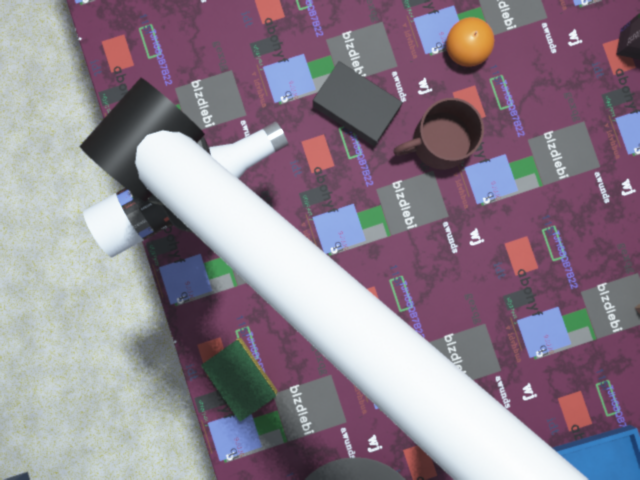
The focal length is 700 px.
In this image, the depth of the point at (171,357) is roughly 1684mm.
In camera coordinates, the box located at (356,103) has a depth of 978mm.
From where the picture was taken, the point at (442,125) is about 1009mm away.
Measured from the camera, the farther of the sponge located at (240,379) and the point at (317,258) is the sponge located at (240,379).
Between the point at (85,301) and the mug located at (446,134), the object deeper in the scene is the point at (85,301).
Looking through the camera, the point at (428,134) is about 1008mm away.
